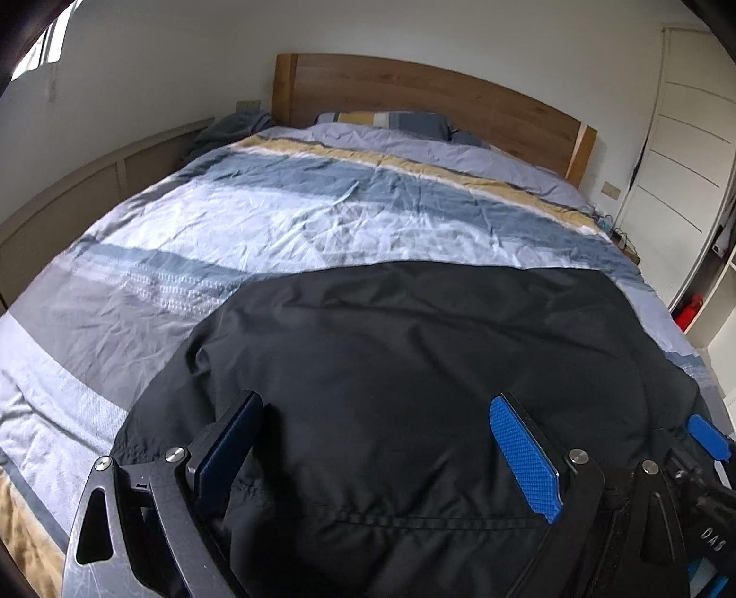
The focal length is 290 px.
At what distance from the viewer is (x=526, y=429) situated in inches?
3.22

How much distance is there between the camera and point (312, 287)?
0.18 m

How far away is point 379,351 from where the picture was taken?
5.47 inches

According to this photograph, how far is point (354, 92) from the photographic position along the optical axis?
1.23 m

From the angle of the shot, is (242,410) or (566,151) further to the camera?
(566,151)

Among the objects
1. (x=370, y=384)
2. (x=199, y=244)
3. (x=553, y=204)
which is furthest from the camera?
(x=553, y=204)

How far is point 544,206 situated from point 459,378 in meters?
1.15

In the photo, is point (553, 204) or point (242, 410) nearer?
point (242, 410)

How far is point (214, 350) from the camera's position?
5.73 inches

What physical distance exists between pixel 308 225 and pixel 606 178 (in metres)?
1.91

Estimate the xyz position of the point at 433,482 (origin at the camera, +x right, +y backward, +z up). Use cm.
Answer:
(2.4, -9.2, -6.9)

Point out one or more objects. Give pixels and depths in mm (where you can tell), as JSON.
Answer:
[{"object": "black puffy jacket", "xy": [418, 359], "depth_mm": 136}, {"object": "low panelled wall", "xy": [77, 198]}]

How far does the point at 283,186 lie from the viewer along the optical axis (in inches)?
25.63

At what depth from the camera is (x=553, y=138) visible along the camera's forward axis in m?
1.19

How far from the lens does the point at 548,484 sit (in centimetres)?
5.7

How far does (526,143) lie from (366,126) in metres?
0.87

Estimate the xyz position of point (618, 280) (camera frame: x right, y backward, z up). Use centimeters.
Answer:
(71.5, -60.4, 6.3)

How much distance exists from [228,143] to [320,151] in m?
0.55
